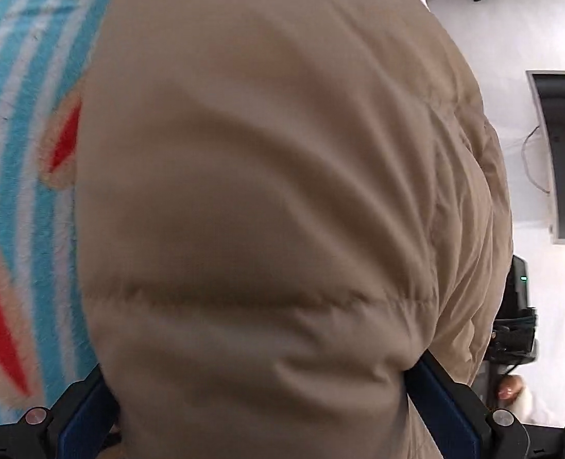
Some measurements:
From the look of it, the point at (279, 422) is 67 mm from the camera.
The camera sees the point at (216, 284) at a depth of 69 mm.
The distance of the point at (216, 284) from the point at (469, 425) is about 75 mm.
